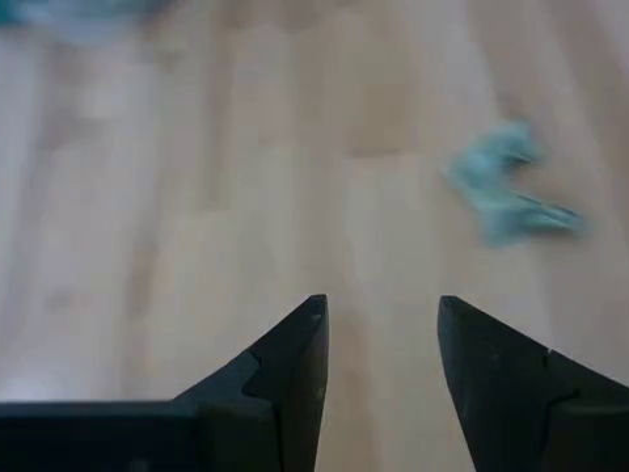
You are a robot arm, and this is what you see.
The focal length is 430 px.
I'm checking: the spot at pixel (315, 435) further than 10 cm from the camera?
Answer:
No
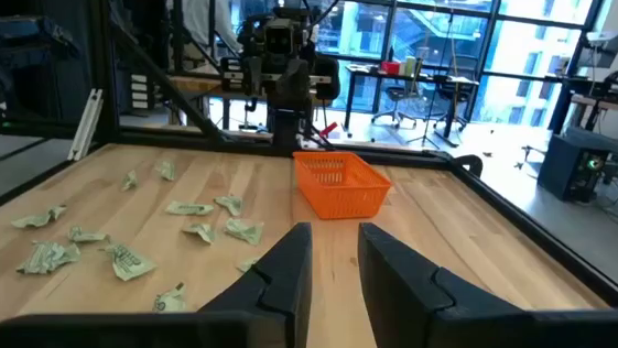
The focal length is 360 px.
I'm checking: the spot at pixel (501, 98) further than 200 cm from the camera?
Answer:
Yes
